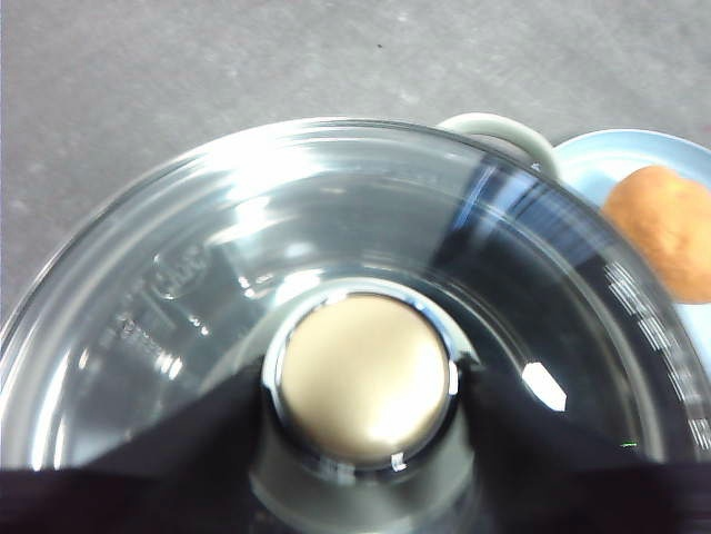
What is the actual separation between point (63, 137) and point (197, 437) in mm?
368

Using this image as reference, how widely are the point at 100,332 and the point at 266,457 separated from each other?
0.103m

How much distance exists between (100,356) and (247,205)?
0.257 ft

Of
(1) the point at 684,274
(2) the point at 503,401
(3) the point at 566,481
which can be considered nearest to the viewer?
(3) the point at 566,481

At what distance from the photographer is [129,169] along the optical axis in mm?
365

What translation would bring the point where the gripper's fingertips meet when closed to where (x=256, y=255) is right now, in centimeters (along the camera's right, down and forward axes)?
(-4.5, -3.2, 8.0)

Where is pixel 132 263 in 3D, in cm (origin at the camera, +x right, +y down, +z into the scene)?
(-8.7, -0.2, 19.1)

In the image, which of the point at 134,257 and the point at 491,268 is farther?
the point at 491,268

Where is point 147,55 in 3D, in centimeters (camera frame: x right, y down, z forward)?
(-17.7, -17.3, 41.4)

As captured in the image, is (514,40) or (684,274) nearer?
(684,274)

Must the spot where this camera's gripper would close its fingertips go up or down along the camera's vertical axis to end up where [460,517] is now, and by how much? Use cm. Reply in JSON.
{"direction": "down", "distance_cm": 3.3}

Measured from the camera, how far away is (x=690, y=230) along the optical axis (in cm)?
29.9

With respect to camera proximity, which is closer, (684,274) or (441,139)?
(441,139)

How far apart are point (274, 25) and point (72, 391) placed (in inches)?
14.28

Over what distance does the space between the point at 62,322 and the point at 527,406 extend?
0.516 ft

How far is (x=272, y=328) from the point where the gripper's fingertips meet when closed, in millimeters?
81

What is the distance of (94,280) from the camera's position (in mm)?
184

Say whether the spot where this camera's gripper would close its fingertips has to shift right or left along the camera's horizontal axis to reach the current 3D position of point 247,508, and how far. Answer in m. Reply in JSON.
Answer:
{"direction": "left", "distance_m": 0.026}

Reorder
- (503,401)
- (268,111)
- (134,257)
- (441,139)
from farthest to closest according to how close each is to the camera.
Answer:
(268,111) > (441,139) > (134,257) > (503,401)

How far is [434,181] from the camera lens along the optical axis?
0.215 metres

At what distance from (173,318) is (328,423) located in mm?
124

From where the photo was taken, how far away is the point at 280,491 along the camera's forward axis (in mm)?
111

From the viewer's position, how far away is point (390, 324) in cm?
10.6

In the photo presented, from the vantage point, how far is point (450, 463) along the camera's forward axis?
110 mm

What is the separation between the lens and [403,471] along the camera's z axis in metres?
0.100

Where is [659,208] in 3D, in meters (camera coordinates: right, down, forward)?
(0.178, -0.036, 0.306)

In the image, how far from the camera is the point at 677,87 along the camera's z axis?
0.422 meters
